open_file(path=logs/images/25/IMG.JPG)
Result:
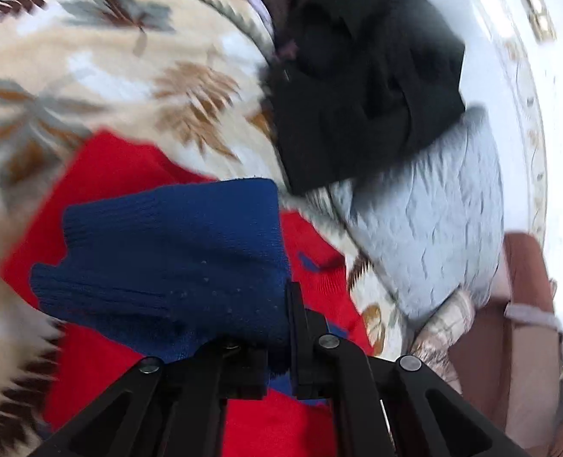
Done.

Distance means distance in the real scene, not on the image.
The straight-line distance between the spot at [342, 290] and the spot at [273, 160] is 21.3 cm.
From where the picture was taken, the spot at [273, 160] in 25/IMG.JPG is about 36.2 cm away.
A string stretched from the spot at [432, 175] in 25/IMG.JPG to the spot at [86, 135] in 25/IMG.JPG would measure 48.1 cm.
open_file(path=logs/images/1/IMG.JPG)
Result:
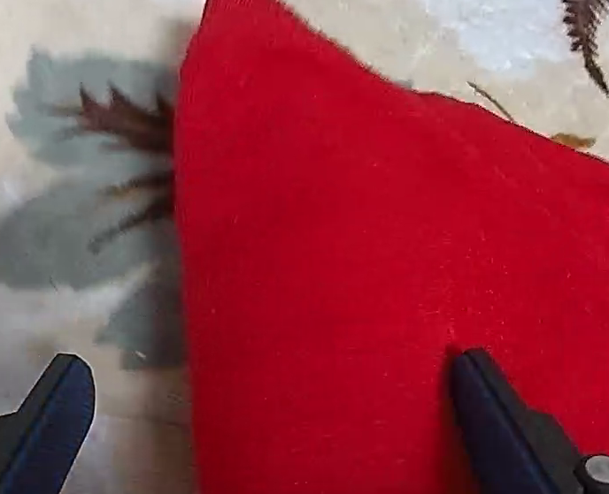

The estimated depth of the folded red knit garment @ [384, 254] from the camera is 12.0 cm.
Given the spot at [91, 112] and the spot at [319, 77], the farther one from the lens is the spot at [91, 112].
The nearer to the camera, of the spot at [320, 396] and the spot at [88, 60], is the spot at [320, 396].
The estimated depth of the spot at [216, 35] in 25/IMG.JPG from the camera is 28.9 cm.
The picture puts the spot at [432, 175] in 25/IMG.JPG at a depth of 39.6 cm.
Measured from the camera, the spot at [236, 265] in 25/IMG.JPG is 10.4 cm away.
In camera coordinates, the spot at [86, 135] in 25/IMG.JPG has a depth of 16.5 cm.
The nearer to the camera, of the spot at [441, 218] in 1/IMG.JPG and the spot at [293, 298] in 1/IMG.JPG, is the spot at [293, 298] in 1/IMG.JPG.
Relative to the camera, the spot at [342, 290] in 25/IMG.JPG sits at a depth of 37.7 cm.
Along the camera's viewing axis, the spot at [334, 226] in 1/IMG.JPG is 12.0 cm out.
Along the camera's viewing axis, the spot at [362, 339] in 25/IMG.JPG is 42.1 cm out.
